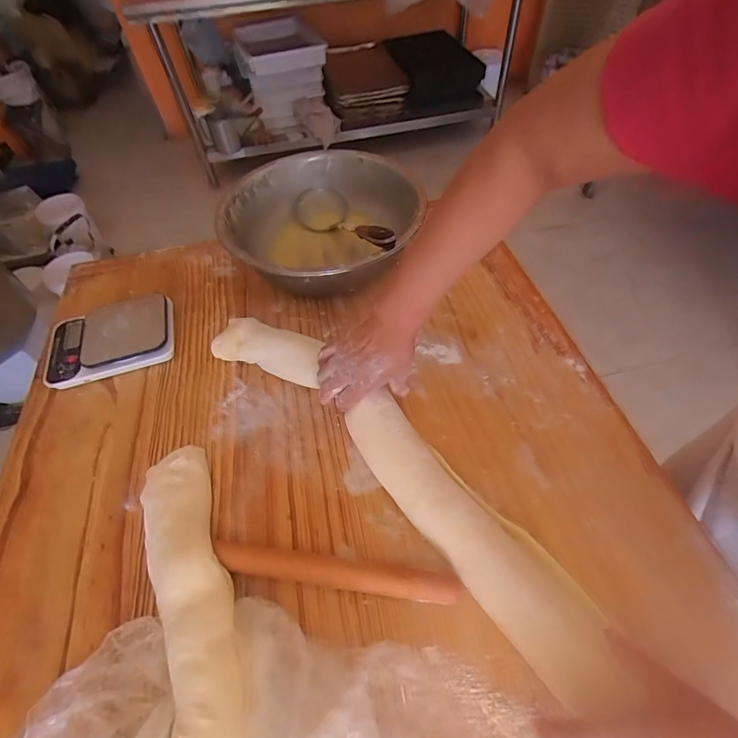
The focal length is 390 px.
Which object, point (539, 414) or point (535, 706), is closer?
point (535, 706)

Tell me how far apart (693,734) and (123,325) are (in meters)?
0.751

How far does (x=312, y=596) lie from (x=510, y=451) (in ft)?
0.913

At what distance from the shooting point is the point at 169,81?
137.0 cm

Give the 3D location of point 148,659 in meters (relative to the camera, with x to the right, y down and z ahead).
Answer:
(-0.203, 0.267, 0.361)

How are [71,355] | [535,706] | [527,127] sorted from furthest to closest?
[71,355], [535,706], [527,127]

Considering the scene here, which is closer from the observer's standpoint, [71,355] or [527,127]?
[527,127]

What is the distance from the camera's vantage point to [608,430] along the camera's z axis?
1.567ft

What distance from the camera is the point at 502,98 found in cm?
149.6

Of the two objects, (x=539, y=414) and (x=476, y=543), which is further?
(x=539, y=414)

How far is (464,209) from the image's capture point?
33.9 centimetres

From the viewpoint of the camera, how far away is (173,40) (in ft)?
3.807

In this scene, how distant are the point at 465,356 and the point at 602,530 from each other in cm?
26.8

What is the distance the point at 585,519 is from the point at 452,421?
18.2 cm

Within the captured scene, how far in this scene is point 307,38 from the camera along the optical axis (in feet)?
3.743

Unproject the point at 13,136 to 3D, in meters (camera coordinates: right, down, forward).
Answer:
(-1.399, -0.916, 1.545)

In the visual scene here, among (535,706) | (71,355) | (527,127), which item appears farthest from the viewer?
(71,355)

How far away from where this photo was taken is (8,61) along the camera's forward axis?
4.796 feet

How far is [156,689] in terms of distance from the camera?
0.357m

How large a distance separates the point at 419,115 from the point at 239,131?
2.111 ft

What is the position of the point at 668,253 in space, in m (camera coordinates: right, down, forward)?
(0.958, -0.371, 1.258)

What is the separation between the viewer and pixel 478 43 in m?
1.224

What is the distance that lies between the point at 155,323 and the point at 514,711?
0.627 meters
